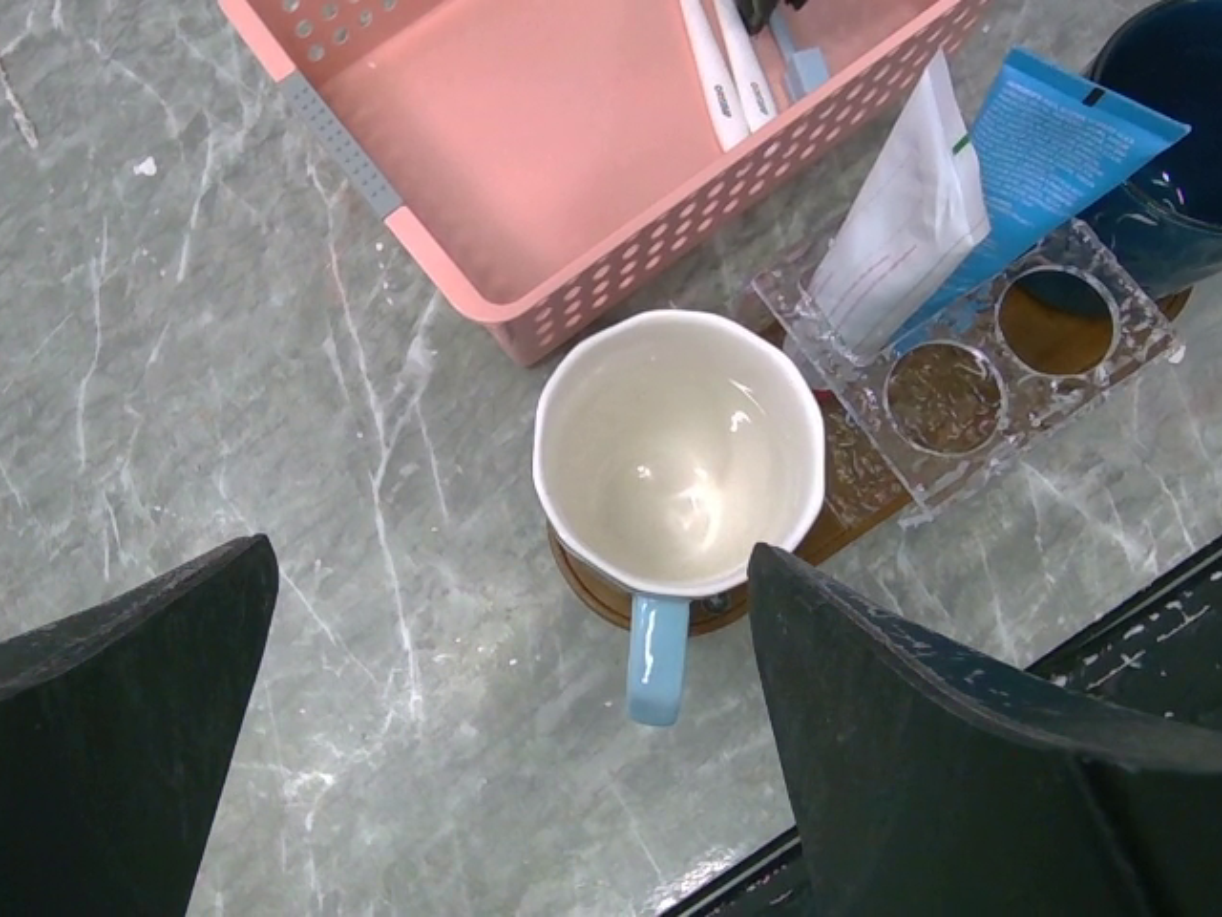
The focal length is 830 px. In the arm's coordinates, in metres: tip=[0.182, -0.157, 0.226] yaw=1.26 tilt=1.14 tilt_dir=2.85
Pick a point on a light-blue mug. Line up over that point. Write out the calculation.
Light-blue mug: at (676, 425)
Going straight down, the gripper lands at: (556, 629)
Error right in the image ≈ 0.044 m
Error up in the image ≈ 0.061 m
Image right, in the arm's axes = (cos(yaw), sin(yaw)) = (cos(1.26), sin(1.26)) = (0.306, 0.952)
Image up, in the arm's axes = (-sin(yaw), cos(yaw)) = (-0.952, 0.306)
Move = error right * image right + error up * image up = 0.044 * (0.306, 0.952) + 0.061 * (-0.952, 0.306) = (-0.045, 0.061) m
New position = tip + move = (0.182, -0.157) + (-0.045, 0.061) = (0.137, -0.096) m
Length of the move = sqrt((-0.045)^2 + 0.061^2) = 0.076 m
Lined up already (within 0.02 m)? 0.076 >= 0.02, so no
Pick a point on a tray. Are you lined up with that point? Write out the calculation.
Tray: at (506, 115)
Going straight down, the gripper lands at: (556, 629)
Error right in the image ≈ -0.025 m
Error up in the image ≈ 0.252 m
Image right, in the arm's axes = (cos(yaw), sin(yaw)) = (cos(1.26), sin(1.26)) = (0.306, 0.952)
Image up, in the arm's axes = (-sin(yaw), cos(yaw)) = (-0.952, 0.306)
Move = error right * image right + error up * image up = -0.025 * (0.306, 0.952) + 0.252 * (-0.952, 0.306) = (-0.248, 0.053) m
New position = tip + move = (0.182, -0.157) + (-0.248, 0.053) = (-0.066, -0.104) m
Length of the move = sqrt((-0.248)^2 + 0.053^2) = 0.254 m
Lined up (within 0.02 m)? 0.254 >= 0.02, so no
